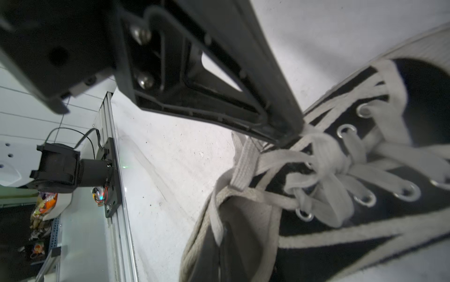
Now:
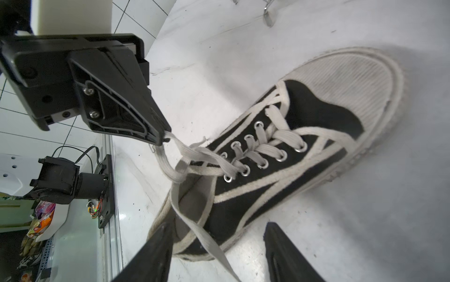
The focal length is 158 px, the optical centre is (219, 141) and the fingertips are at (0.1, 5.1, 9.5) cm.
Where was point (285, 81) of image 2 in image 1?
[394, 60]
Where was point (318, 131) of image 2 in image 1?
out of view
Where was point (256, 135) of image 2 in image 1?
[345, 146]
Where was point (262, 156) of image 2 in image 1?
[365, 185]
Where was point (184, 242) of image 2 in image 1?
out of view
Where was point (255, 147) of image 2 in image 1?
[347, 168]
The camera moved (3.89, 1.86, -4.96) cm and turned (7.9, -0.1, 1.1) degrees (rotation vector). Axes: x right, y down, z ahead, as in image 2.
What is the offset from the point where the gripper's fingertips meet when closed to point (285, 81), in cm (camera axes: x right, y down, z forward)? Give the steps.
Same point in image 1: (394, 60)
Lens distortion: small
Without the rotation = (394, 60) rotated by (-7.9, 0.1, -1.1) degrees = (383, 83)
Shift in x = 383 − 285 = 98 px
Pixels from centre = 383 − 219 = 164 px
Depth = (focal length × move right − pixels from centre × move ahead) / shift = (158 × 3.89 − 164 × (-4.96)) / 98 = (614.62 − (-813.44)) / 98 = 1428.06 / 98 = 14.6 cm
Right of the camera ≈ 6.1 cm
Down from the camera ≈ -5.2 cm
From the fingertips = (right, down, depth) − fingertips = (6.1, -5.2, 14.6) − (0.1, 5.1, 9.5) = (6.0, -10.3, 5.1) cm
Between the fingers? no
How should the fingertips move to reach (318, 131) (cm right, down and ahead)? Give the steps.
Same point in image 1: out of view, so can't triangulate
Depth by eye ≈ 11.2 cm
Right of the camera = (x − centre x) × depth / focal length = (318 − 219) × 11.2 / 158 = 7.0 cm
Down from the camera = (y − centre y) × depth / focal length = (131 − 141) × 11.2 / 158 = -0.7 cm
From the fingertips = (right, down, depth) − fingertips = (7.0, -0.7, 11.2) − (0.1, 5.1, 9.5) = (6.9, -5.8, 1.7) cm
Between the fingers? no
